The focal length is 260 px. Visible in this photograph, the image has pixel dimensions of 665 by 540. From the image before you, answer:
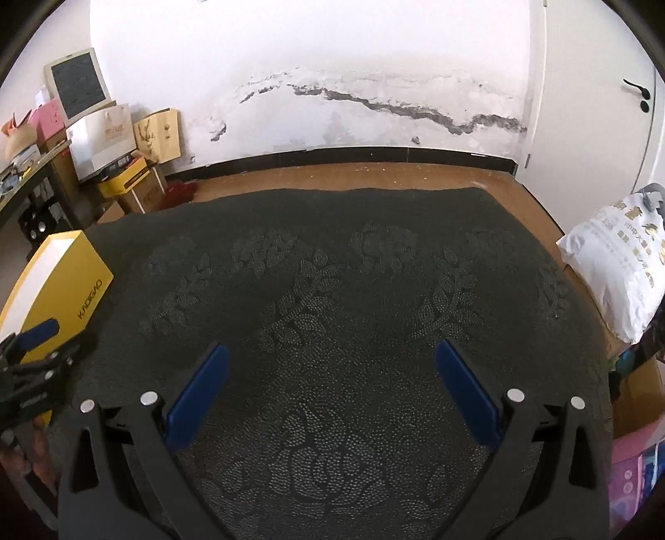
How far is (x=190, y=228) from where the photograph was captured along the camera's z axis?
1.247 ft

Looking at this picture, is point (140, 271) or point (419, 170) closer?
point (140, 271)

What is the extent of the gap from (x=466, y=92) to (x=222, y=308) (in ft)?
5.37

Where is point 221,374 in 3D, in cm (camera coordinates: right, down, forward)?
(-5.0, 4.6, 9.8)

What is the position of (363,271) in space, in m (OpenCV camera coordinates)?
(0.034, -0.001, 0.291)

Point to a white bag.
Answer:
(615, 266)

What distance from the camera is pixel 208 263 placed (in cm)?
31.8

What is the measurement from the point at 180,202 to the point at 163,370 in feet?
4.73

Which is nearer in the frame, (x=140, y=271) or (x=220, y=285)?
(x=220, y=285)

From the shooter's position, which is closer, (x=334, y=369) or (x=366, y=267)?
(x=334, y=369)

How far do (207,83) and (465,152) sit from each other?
1663mm

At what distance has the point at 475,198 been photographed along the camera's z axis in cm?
39.0

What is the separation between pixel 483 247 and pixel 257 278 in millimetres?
300

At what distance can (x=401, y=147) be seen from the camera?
54.24 inches

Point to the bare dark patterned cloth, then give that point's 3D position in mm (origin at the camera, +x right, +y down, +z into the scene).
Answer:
(333, 270), at (-2, -2, 295)

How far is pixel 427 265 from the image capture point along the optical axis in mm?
291

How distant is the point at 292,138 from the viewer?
4.491ft

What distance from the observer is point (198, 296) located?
28.0cm

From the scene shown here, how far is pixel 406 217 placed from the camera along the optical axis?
35.7 cm
